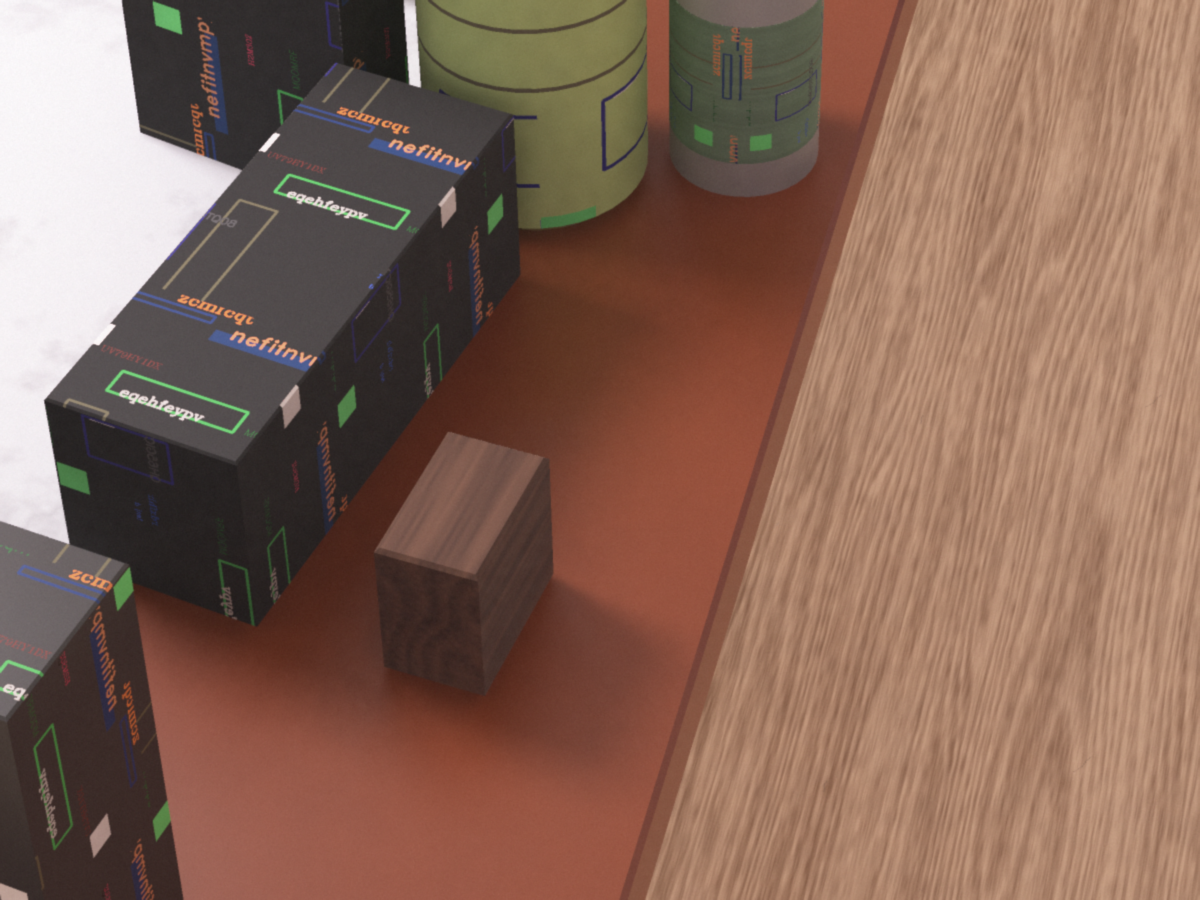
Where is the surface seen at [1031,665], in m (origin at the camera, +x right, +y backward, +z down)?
(0.270, -2.124, 0.135)

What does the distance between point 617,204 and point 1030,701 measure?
38.56 inches

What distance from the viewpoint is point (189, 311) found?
3.458 ft

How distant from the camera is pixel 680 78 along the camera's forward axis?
1.180 meters

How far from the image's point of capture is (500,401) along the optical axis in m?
1.128

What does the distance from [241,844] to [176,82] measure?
1.066 ft

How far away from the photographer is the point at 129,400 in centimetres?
102.6

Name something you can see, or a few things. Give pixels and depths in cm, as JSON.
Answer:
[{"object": "block", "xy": [465, 563], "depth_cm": 100.1}]

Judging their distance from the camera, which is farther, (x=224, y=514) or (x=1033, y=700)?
(x=1033, y=700)

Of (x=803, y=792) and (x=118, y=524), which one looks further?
(x=803, y=792)

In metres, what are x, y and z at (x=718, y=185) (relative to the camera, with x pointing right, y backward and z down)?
(0.042, -1.200, -0.093)

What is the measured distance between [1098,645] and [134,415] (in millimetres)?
1210

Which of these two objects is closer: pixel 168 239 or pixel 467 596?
pixel 467 596

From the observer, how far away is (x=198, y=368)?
1.035 metres

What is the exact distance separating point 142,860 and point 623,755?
0.159 metres

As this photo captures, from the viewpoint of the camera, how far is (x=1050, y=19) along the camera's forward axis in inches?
102.33

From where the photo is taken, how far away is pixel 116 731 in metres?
0.892

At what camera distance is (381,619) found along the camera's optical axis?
1026 millimetres
